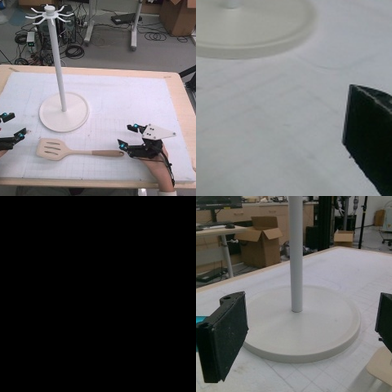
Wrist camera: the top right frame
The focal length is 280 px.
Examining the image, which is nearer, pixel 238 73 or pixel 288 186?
pixel 288 186

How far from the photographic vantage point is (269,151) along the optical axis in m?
0.193

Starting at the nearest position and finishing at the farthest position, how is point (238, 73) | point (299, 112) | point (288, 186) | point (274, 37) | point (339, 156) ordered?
point (288, 186) → point (339, 156) → point (299, 112) → point (238, 73) → point (274, 37)

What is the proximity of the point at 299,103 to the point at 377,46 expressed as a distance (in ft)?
0.455

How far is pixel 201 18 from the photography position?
0.306m

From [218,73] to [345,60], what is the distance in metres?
0.127

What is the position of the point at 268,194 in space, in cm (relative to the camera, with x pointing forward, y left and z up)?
(16.8, 1.6, -5.7)

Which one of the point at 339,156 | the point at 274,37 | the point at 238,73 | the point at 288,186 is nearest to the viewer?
the point at 288,186

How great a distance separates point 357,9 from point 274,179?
0.976 ft

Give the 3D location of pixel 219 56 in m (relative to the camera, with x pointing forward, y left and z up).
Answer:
(0.267, 0.072, 0.041)

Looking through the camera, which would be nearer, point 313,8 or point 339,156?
point 339,156

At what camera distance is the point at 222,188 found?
165 mm

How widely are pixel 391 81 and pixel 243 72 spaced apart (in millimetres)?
134

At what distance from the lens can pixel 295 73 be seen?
0.879 feet

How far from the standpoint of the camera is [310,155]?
0.197m

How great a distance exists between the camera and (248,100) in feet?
0.749

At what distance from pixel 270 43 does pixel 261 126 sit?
0.344 ft

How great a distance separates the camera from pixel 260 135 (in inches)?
7.96

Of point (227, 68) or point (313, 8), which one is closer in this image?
point (227, 68)

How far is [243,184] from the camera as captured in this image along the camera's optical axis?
0.170 meters

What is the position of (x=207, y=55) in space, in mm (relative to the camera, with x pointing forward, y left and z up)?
(266, 85, 42)

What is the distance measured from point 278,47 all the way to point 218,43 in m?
0.060

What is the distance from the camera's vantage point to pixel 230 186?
167mm
